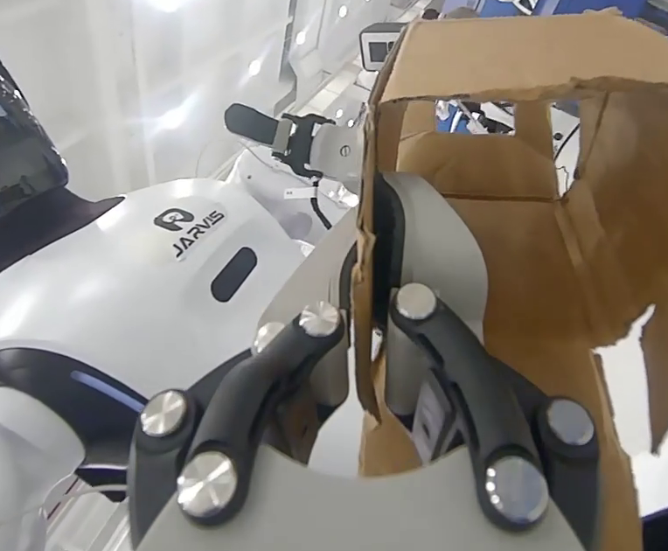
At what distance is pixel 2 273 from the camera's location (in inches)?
16.48

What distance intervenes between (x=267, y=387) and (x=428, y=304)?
0.116 ft

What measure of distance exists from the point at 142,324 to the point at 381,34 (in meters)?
0.30

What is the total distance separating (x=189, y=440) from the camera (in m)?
0.08

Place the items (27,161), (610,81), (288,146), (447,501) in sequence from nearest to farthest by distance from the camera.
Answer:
1. (447,501)
2. (610,81)
3. (288,146)
4. (27,161)

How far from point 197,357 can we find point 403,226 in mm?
307

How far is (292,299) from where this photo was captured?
102 mm

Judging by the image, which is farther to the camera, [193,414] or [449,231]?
[449,231]

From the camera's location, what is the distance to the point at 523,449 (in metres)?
0.07

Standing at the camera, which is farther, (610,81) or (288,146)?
(288,146)

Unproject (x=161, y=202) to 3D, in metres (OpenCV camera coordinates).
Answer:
(-0.169, -0.072, 0.424)

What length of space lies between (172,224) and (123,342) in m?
0.12

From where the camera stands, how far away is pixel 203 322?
37.8 cm

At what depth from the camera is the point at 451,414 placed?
0.08m

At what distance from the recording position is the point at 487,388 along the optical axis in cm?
7.3

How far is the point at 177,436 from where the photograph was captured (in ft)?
0.25

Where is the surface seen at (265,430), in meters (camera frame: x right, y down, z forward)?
(-0.011, 0.026, 0.075)

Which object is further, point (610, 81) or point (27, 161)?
point (27, 161)

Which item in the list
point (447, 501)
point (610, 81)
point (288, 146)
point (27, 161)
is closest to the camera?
point (447, 501)

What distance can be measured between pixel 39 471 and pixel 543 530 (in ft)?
1.32

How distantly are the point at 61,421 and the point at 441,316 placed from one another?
37.2 centimetres

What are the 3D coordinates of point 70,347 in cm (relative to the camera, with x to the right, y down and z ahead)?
(-20.0, 5.6, 33.8)

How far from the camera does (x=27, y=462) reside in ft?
1.12
